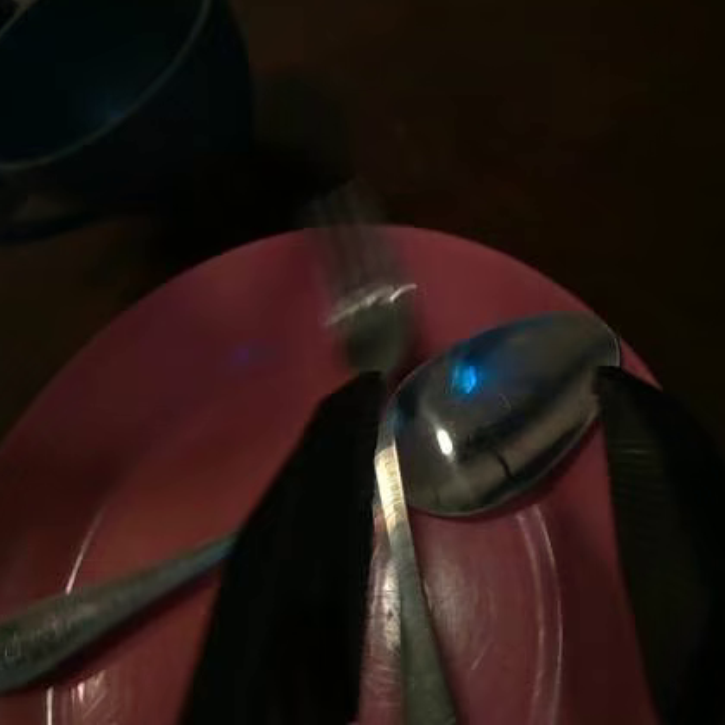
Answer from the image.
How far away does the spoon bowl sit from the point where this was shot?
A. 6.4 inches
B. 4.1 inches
A. 6.4 inches
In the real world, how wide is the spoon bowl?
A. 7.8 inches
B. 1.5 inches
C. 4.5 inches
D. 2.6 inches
B. 1.5 inches
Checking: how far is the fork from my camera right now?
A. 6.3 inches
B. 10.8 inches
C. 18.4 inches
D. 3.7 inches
A. 6.3 inches
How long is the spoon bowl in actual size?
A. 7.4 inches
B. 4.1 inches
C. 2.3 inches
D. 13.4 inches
C. 2.3 inches
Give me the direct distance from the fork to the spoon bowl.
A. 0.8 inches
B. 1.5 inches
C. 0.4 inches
B. 1.5 inches
